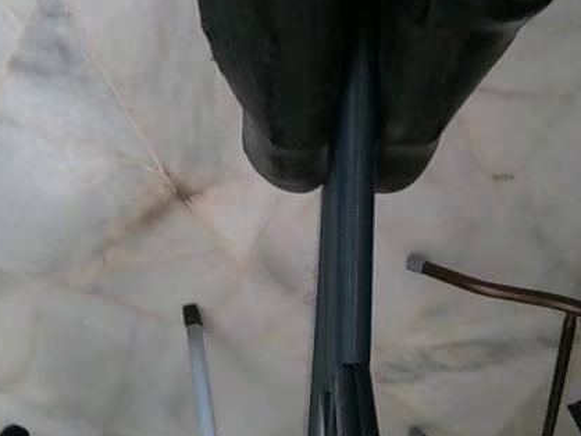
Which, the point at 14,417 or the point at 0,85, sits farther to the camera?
the point at 14,417

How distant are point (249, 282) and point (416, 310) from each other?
269 millimetres

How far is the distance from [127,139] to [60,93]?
0.092 meters

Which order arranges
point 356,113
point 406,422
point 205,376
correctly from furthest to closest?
point 406,422 → point 205,376 → point 356,113

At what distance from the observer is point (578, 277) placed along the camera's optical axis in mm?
860

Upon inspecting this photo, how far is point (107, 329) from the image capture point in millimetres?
857

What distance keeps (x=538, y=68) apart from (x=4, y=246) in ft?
2.484

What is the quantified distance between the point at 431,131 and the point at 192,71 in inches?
24.94

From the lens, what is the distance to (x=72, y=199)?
0.751 m

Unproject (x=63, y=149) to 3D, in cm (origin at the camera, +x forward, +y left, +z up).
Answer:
(71.7, 28.5, 8.7)

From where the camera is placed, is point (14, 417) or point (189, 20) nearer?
point (189, 20)

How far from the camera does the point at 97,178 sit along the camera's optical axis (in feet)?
2.421

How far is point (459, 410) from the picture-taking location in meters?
0.992

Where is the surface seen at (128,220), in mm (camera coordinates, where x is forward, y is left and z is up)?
(769, 219, -2)

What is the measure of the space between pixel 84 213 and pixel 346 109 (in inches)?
29.41

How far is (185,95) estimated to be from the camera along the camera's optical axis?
688mm

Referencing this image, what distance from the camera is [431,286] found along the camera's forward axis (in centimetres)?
84.9

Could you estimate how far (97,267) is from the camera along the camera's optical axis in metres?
0.802

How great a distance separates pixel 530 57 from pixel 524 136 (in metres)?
0.110

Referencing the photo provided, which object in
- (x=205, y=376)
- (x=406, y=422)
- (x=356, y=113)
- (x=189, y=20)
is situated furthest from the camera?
(x=406, y=422)

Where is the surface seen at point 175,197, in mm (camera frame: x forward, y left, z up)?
(755, 152, 28)

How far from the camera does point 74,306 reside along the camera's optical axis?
0.833 m

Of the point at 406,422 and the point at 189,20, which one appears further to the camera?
the point at 406,422
